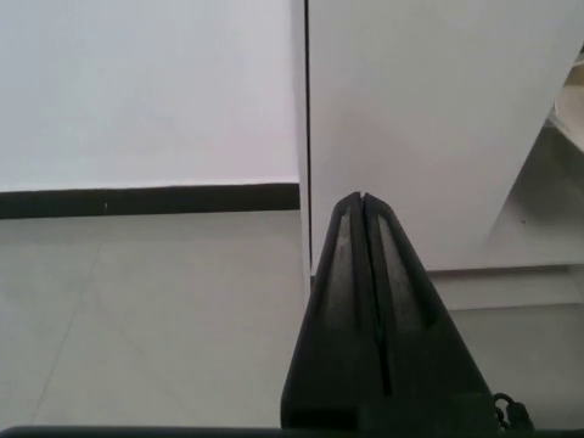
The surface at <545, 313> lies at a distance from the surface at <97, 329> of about 656 millimeters.
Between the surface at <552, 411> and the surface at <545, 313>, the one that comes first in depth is the surface at <552, 411>.
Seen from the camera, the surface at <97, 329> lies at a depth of 570 millimeters.
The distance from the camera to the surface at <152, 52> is 502 millimeters.
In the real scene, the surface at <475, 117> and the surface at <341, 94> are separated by 115 millimeters, point to point.
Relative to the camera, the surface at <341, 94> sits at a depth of 295 millimeters.
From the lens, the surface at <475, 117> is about 311 millimeters away.
